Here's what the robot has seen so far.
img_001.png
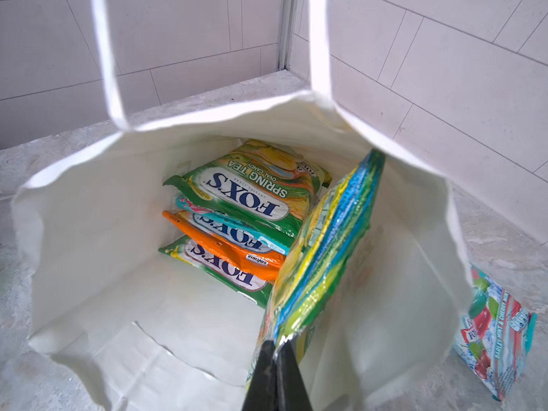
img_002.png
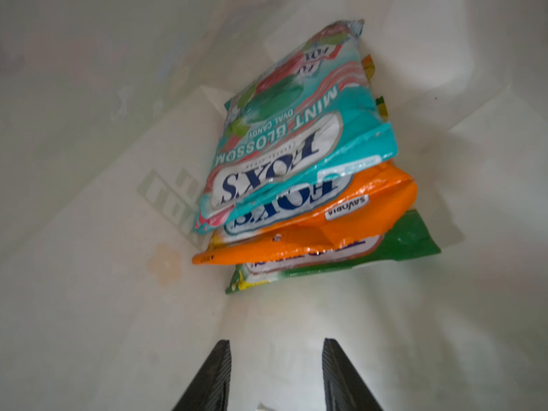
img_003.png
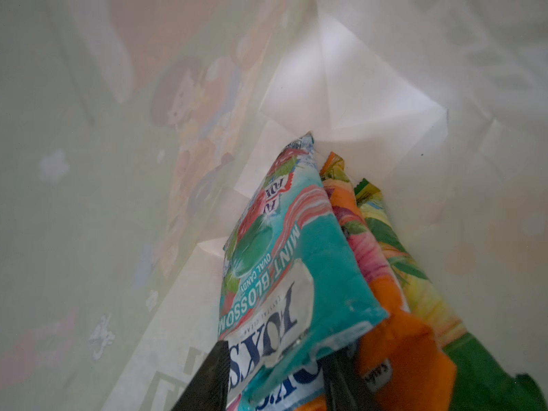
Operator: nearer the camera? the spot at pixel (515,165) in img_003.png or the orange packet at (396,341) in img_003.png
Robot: Looks like the orange packet at (396,341) in img_003.png.
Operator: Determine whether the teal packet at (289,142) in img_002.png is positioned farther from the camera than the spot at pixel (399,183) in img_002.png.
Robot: Yes.
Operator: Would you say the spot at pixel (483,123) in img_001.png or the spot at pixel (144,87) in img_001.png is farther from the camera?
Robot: The spot at pixel (144,87) in img_001.png is the farther one.
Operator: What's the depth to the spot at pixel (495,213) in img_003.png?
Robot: Approximately 0.13 m.
